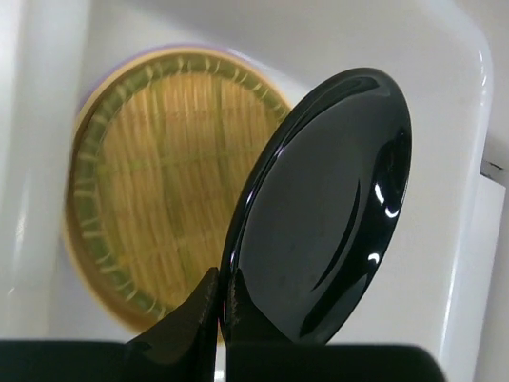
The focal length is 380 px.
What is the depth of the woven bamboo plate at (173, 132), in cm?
23.0
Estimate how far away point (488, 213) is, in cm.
61.0
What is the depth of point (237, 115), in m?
0.27
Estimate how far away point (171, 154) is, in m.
0.23
